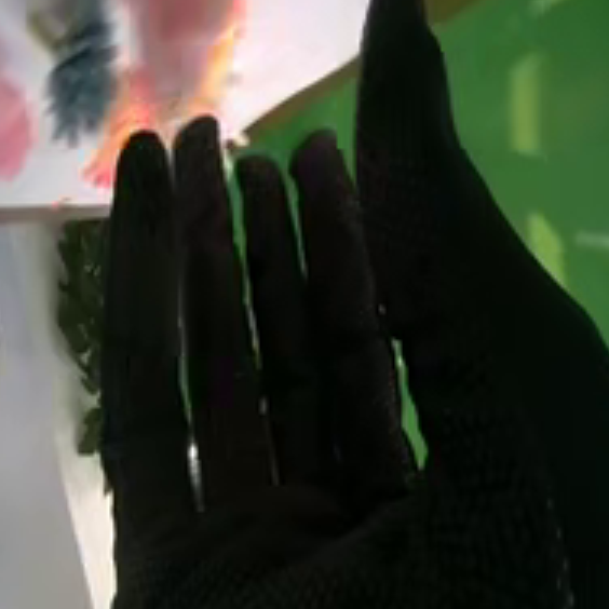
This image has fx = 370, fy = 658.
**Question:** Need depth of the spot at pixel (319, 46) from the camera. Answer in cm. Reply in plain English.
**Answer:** The spot at pixel (319, 46) lies at roughly 29 cm from the camera.

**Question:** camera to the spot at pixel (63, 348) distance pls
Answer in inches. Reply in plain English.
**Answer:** The z-distance from the camera to the spot at pixel (63, 348) is 110 in.

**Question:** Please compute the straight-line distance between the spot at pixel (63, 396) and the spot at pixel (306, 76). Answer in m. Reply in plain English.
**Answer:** The estimated distance from the spot at pixel (306, 76) to the spot at pixel (63, 396) is 3.11 m.

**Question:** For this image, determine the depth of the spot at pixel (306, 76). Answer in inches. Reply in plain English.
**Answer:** Looking through the camera, the spot at pixel (306, 76) is about 13 in away.

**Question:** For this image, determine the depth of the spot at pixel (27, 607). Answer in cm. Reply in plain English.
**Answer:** The z-distance from the camera to the spot at pixel (27, 607) is 275 cm.

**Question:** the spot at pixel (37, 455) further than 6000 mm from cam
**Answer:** No.

